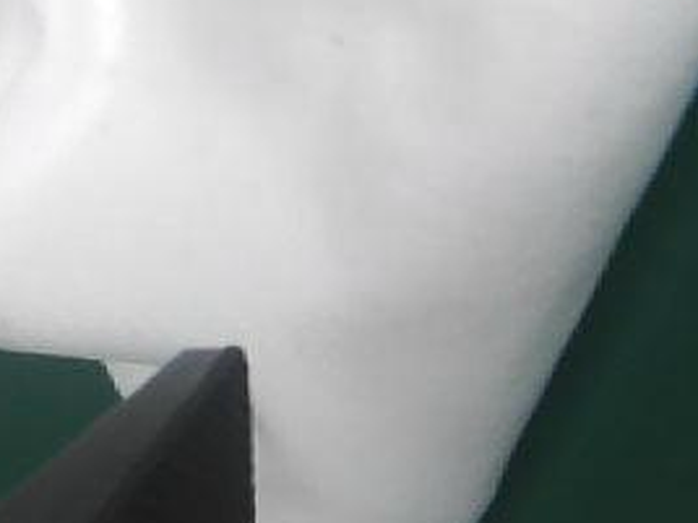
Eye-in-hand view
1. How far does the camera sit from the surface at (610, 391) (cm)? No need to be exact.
approx. 18 centimeters
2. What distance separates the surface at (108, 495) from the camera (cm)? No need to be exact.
approx. 10 centimeters
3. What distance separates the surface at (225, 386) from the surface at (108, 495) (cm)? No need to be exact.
approx. 2 centimeters
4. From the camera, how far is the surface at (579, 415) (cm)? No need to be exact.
approx. 19 centimeters
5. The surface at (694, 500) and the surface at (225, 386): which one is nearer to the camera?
the surface at (225, 386)
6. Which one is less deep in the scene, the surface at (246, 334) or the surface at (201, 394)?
the surface at (201, 394)
